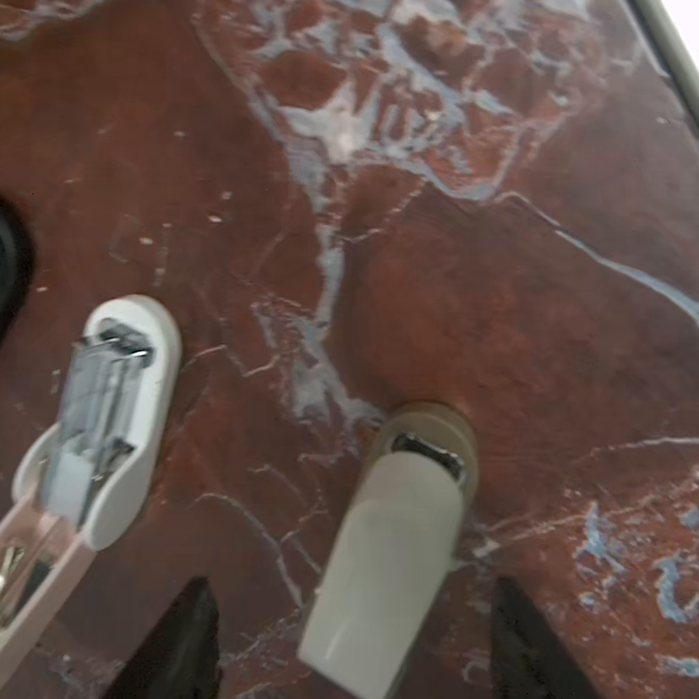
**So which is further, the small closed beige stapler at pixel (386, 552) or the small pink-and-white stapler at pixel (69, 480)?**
the small pink-and-white stapler

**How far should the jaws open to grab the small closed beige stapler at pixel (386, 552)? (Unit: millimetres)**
23mm

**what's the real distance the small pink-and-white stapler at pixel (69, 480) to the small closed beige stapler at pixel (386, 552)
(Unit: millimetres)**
97mm

